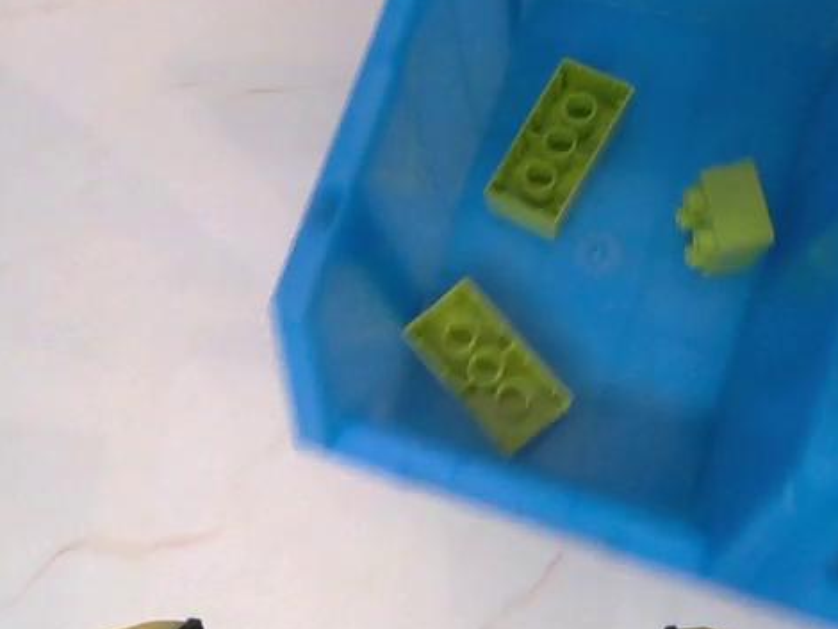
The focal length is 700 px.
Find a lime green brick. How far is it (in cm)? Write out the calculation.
Position in the image: (468, 344)
Endpoints: (433, 305), (542, 428)
Size in pixels = √((542 − 433)² + (428 − 305)²) = 164 px
Physical size ≈ 6.4 cm
Distance from the camera = focal length × physical size ÷ size in pixels = 700 × 6.4 ÷ 164 = 27.3 cm
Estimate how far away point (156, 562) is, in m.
0.305
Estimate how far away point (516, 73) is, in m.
0.304
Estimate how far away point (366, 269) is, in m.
0.227
